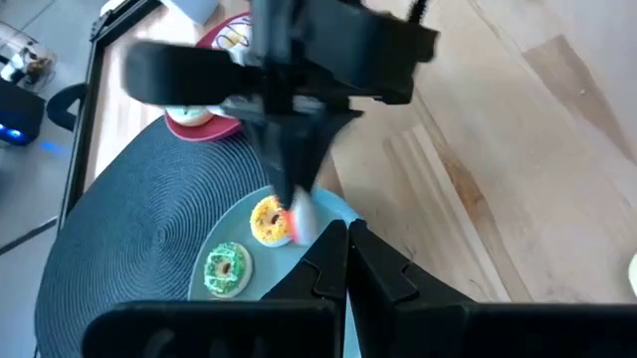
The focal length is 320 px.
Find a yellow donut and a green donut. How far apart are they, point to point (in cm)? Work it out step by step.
Yellow donut: at (269, 227), depth ~ 29.1 cm
Green donut: at (229, 262), depth ~ 29.8 cm
Difference in the image plane ~ 5.1 cm
Depth difference = 29.8 - 29.1 = 0.7 cm
Total distance = sqrt(difference in the image plane**2 + depth difference**2) = sqrt(5.1**2 + 0.7**2) = 5.1 cm
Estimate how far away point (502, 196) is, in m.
0.235
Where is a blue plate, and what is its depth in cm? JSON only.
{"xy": [275, 260], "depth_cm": 29.6}
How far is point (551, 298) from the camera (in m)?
0.200
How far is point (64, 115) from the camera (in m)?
0.609
